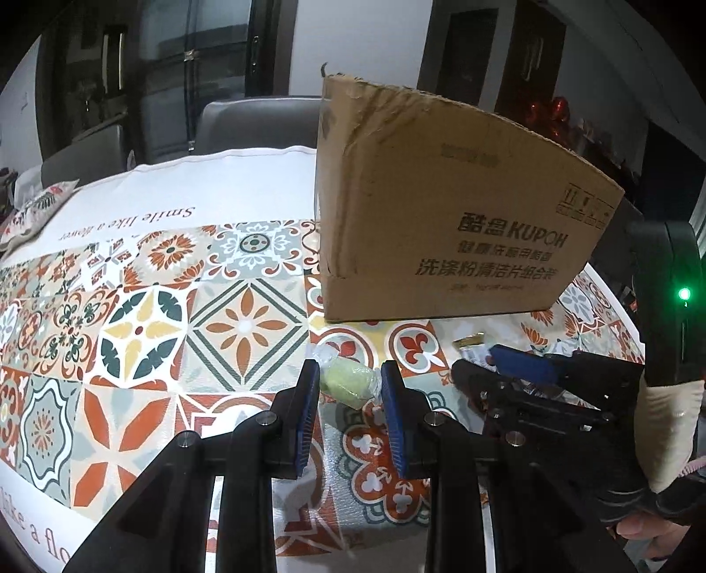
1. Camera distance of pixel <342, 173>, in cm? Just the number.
11.1
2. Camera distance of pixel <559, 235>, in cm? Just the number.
14.8
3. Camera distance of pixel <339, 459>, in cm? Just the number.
12.9
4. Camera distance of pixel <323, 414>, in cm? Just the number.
14.6
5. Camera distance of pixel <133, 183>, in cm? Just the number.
34.8
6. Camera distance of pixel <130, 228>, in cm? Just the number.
25.1
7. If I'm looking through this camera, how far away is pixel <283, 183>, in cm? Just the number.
34.8
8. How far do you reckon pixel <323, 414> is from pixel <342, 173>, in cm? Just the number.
12.7
